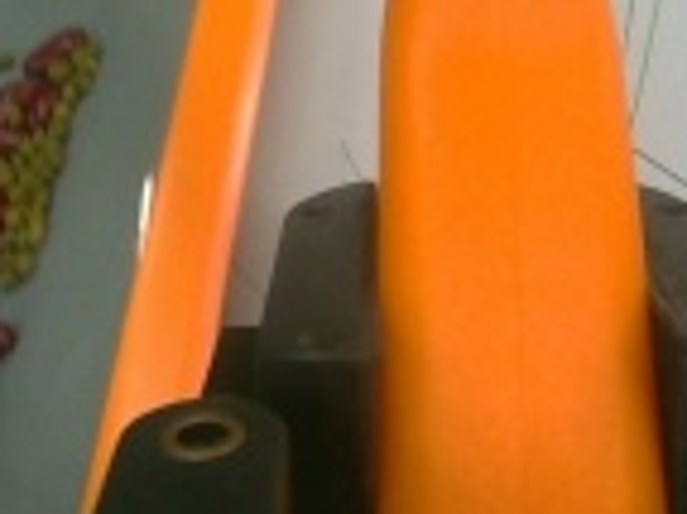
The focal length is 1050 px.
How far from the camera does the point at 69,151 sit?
25.3cm

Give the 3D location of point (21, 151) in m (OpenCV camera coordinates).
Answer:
(-0.077, -0.025, 0.252)

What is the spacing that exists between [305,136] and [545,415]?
182 millimetres

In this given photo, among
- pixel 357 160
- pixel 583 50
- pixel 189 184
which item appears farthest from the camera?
pixel 357 160

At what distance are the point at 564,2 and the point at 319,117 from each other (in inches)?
6.44

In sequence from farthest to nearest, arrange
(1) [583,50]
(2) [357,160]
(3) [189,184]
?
(2) [357,160] → (3) [189,184] → (1) [583,50]

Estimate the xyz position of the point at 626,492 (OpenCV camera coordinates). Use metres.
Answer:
(0.021, 0.017, 0.077)

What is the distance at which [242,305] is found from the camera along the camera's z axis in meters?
0.235

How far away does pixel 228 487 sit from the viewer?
0.067 m

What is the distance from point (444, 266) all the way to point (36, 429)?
0.161m

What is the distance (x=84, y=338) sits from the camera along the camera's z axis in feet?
0.756

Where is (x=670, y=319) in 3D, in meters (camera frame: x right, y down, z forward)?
(0.025, 0.005, 0.080)

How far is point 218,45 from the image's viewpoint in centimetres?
23.0

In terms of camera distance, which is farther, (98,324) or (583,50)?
(98,324)

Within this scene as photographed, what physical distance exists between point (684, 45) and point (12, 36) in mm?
170

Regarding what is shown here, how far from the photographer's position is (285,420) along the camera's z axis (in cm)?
7.8

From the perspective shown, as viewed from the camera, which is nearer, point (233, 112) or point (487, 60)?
point (487, 60)

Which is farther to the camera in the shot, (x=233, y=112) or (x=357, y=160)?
(x=357, y=160)

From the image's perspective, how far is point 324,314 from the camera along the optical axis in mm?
83

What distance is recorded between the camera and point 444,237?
8.7 cm

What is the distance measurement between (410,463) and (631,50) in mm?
195

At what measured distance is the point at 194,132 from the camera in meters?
0.219

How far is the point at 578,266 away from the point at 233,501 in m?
0.036
